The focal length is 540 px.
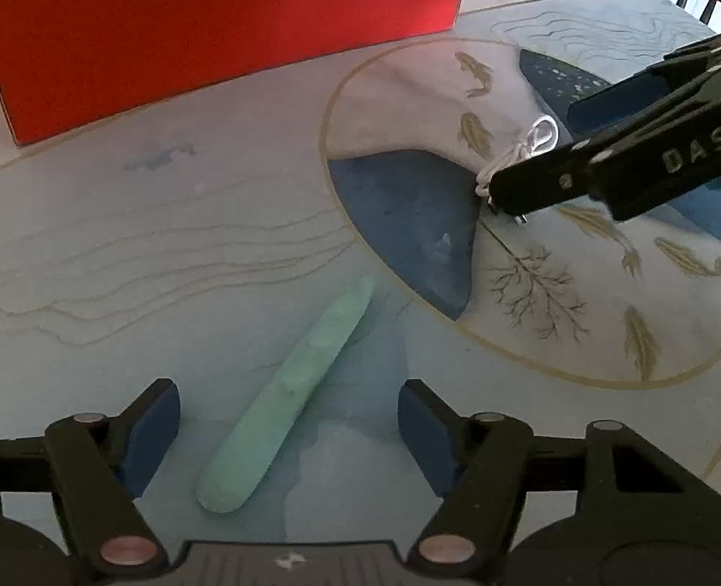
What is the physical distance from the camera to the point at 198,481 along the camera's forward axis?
0.15 m

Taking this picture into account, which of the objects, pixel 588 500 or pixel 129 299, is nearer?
pixel 588 500

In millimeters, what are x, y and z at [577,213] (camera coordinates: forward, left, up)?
(241, -104, 36)

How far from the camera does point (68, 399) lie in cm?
15.7

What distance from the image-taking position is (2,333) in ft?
0.54

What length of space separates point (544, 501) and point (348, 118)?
7.64 inches

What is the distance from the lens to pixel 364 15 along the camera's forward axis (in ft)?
0.92

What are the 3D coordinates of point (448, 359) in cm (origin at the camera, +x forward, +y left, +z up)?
(18.8, -3.1, -2.3)

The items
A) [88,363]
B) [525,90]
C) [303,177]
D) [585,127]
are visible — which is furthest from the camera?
[525,90]

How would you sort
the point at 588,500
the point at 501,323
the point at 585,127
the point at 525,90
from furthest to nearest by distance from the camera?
the point at 525,90
the point at 585,127
the point at 501,323
the point at 588,500

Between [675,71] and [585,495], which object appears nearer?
[585,495]

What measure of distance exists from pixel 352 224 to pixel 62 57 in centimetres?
14.9

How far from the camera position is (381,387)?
0.586 feet

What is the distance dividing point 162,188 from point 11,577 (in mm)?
191

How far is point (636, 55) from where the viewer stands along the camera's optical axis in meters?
0.37

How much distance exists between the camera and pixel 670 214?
25.4 cm

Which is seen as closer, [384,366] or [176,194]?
[384,366]

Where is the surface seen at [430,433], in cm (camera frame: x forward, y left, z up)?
(11.2, -1.5, -3.0)

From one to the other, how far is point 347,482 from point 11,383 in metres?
0.12

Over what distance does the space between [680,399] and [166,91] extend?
0.28m

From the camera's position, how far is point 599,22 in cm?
39.5

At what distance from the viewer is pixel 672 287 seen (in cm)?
22.3

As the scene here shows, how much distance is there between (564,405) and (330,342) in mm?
87
